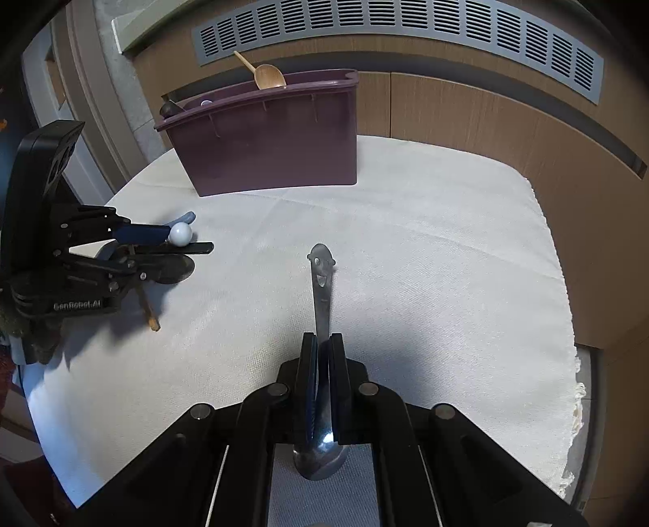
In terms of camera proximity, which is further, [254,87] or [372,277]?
[254,87]

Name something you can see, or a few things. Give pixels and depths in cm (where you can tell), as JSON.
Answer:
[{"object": "pale woven cloth", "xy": [405, 226], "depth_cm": 18.8}, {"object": "purple bin", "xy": [267, 149], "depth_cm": 20.1}, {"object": "wooden spoon", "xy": [267, 76], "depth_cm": 18.4}, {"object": "steel spoon", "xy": [322, 292]}, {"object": "long grey vent", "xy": [398, 30]}]

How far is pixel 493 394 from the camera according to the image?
0.346 ft

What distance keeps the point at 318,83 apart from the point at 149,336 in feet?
0.747

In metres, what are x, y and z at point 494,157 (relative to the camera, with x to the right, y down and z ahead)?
(0.233, -0.159, 0.251)

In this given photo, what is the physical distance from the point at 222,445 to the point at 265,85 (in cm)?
27.2

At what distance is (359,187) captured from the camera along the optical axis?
225 millimetres

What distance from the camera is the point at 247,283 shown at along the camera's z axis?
171 millimetres

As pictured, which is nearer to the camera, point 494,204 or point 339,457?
point 339,457

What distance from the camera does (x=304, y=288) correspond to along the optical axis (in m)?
0.164

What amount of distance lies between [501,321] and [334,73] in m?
0.262

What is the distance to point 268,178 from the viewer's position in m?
0.230

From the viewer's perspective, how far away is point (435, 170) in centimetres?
23.6

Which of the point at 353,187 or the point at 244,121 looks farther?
the point at 353,187

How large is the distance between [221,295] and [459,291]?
0.165m

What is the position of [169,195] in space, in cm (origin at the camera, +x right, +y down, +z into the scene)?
(-20.1, -10.5, 27.1)

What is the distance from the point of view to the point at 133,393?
0.124 metres

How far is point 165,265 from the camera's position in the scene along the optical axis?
0.164 metres
